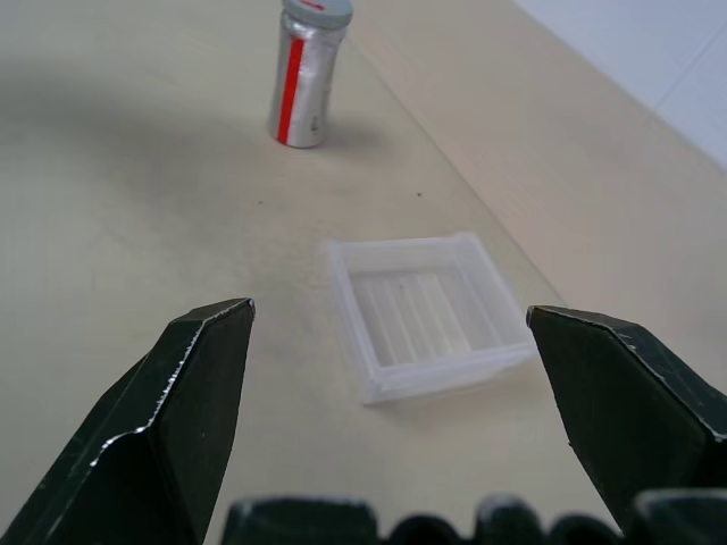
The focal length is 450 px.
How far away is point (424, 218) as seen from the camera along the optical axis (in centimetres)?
35.3

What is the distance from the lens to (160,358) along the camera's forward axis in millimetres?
68

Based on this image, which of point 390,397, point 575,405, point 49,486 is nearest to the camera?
point 49,486

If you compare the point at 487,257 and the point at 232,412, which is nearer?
the point at 232,412

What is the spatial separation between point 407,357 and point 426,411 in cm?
3.3

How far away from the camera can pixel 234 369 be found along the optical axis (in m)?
0.090

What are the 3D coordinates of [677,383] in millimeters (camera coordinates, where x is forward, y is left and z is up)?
(64, -46, -16)

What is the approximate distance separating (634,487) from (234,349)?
0.073 metres

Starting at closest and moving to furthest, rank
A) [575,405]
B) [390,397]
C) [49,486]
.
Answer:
[49,486] < [575,405] < [390,397]

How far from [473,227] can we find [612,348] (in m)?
0.296

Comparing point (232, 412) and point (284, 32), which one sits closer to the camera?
point (232, 412)

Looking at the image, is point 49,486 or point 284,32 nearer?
point 49,486

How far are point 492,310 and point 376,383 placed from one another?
0.338ft

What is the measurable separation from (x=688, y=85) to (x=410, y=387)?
55.9 centimetres

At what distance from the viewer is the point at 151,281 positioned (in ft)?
0.848

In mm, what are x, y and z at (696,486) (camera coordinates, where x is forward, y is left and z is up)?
(59, -45, -29)

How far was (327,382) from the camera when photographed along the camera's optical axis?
242mm

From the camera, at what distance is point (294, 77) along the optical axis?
1.032 feet

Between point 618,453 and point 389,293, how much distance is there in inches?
8.73

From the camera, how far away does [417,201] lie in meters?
0.365

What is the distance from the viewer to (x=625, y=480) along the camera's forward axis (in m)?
0.070

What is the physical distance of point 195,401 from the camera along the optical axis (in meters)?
0.068

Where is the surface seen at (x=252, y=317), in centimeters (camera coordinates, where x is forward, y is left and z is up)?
(10.4, 2.4, -1.0)
